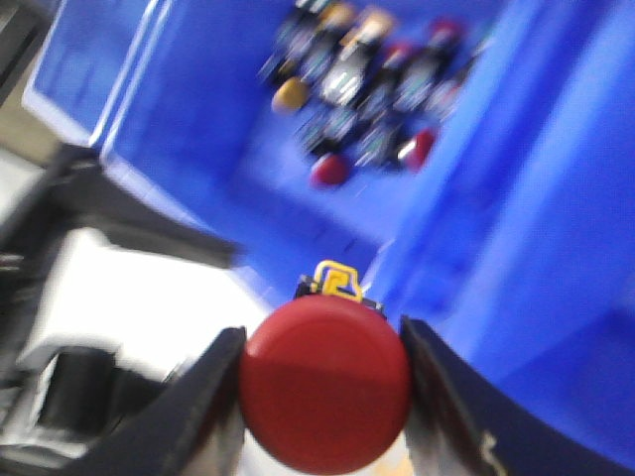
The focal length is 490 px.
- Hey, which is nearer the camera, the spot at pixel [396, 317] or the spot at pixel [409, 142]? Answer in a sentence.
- Weighing the spot at pixel [396, 317] against the spot at pixel [409, 142] for camera distance, the nearer is the spot at pixel [396, 317].
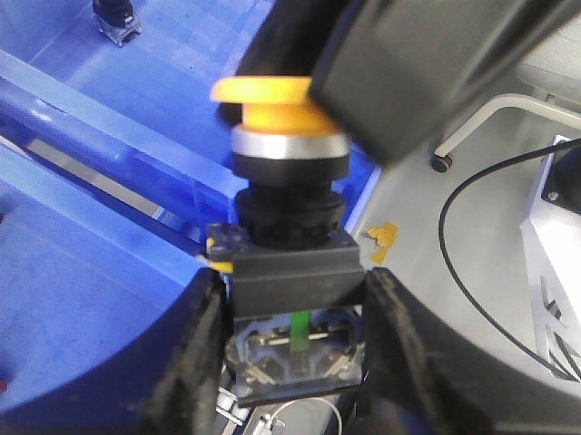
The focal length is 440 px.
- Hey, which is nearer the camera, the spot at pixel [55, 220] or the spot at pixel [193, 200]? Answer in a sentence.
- Weighing the spot at pixel [55, 220] against the spot at pixel [193, 200] for camera distance, the nearer is the spot at pixel [193, 200].
